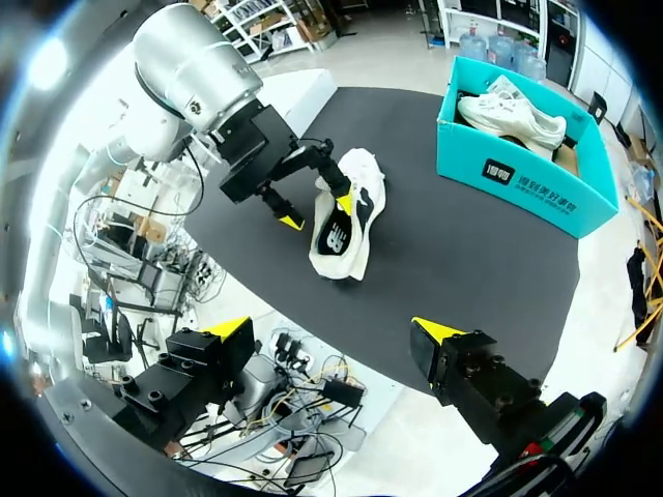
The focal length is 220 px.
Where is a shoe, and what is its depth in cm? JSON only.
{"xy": [339, 251], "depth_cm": 38.7}
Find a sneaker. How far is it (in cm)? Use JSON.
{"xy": [500, 114], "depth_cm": 31.3}
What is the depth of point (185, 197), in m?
2.255
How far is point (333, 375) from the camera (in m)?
0.976
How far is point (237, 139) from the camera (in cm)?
20.6
